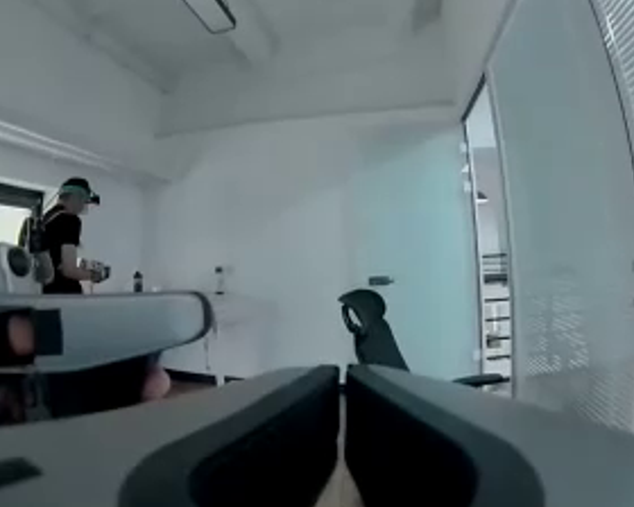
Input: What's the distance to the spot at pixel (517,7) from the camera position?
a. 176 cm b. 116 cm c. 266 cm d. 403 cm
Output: b
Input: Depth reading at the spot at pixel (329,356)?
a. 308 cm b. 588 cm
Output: a
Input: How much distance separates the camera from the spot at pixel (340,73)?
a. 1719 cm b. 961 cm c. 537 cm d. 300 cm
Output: d
